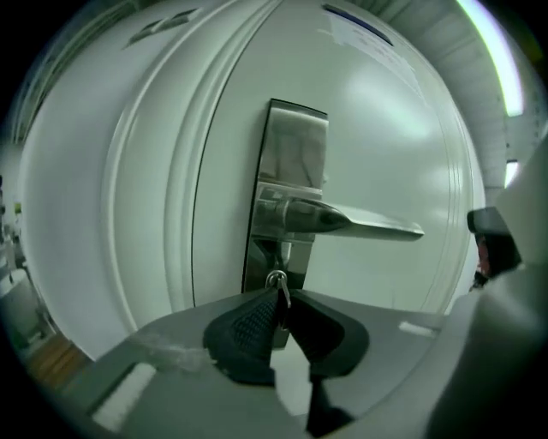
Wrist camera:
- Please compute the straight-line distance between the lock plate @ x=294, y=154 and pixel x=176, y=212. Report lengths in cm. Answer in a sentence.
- That's roughly 12.8 centimeters.
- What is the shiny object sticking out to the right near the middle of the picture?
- It is a metal door handle.
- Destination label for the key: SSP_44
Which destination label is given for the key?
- The destination label given for the key is SSP_44.
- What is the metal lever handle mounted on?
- A metal plate on a white door
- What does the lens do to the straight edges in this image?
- It bends them, like a fisheye lens
